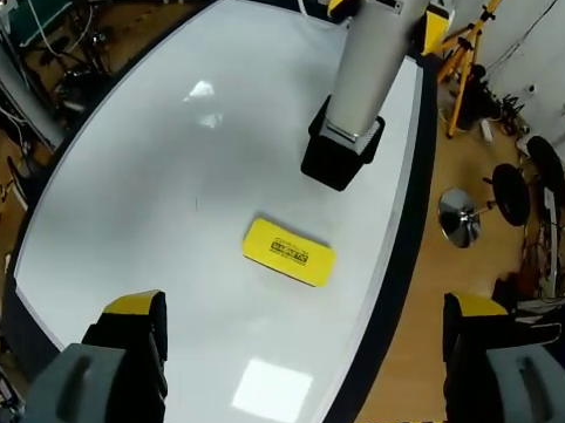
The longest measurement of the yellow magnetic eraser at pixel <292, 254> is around 4.3 inches.
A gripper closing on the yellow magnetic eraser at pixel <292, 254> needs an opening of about 1.9 inches.
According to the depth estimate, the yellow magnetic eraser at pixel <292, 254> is 11.2 inches from the camera.
